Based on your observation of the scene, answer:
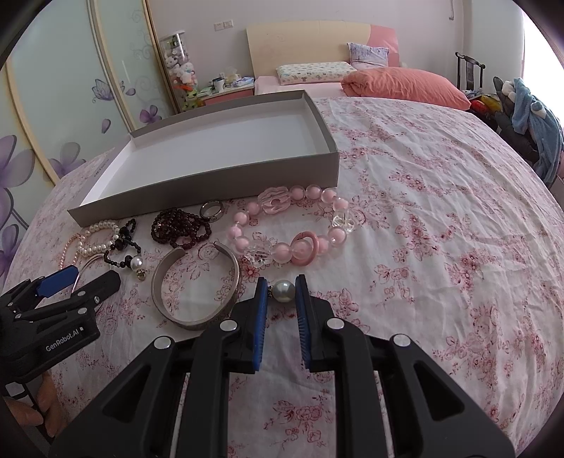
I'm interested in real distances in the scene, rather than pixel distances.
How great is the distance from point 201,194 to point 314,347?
155 millimetres

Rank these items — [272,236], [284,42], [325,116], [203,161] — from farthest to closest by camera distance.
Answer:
[284,42]
[325,116]
[203,161]
[272,236]

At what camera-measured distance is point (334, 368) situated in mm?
62

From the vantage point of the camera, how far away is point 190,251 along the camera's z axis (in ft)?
0.52

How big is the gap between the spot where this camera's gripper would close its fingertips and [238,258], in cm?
4.0

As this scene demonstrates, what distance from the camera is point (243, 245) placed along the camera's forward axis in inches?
5.71

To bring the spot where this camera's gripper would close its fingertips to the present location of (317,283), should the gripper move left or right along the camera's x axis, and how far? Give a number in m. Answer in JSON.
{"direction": "right", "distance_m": 0.021}

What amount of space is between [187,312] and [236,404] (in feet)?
0.22

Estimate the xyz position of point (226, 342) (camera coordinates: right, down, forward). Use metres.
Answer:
(-0.019, 0.040, 0.067)

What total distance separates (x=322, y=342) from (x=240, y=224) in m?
0.11

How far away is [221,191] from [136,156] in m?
0.25

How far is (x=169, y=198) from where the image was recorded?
0.18m

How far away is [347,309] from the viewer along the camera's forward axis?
0.12m

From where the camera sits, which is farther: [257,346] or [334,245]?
[334,245]

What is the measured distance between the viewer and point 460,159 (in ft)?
0.65

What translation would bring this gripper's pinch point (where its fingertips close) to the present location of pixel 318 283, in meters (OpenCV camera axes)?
(0.022, -0.003, 0.001)

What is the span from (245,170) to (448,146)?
27.0 cm

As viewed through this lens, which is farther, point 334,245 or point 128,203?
point 128,203

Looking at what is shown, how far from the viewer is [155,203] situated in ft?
0.59

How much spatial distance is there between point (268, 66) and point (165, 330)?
2.19m

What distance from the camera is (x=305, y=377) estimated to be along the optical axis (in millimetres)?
95

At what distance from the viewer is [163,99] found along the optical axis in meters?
1.59

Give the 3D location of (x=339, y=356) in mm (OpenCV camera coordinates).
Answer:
(19, 41, 60)

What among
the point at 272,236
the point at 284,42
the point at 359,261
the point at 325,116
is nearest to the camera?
the point at 359,261

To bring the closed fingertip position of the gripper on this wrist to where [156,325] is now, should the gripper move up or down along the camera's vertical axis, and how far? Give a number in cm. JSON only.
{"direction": "down", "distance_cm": 3.0}

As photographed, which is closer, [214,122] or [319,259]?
[319,259]

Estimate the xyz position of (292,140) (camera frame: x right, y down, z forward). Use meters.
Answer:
(0.013, -0.105, 0.242)
